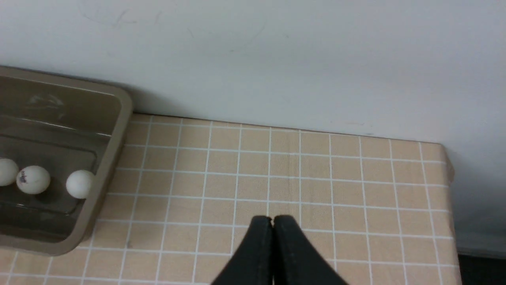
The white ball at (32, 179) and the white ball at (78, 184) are 6.9 centimetres apart.
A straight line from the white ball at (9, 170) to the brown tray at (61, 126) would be 9.9 centimetres long.
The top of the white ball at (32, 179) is 3.5 centimetres above the table.
